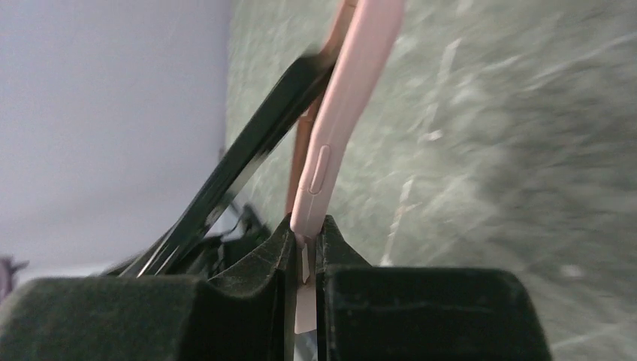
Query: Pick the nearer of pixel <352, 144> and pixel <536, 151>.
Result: It looks like pixel <536, 151> is nearer.
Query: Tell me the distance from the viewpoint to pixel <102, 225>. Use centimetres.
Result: 67.8 cm or so.
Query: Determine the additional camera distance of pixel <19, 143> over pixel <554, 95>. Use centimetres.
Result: It's 38.2 cm deeper.
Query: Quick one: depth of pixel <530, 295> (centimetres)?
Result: Maybe 18.4 cm.
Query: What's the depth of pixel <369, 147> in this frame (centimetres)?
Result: Looks like 29.2 cm.
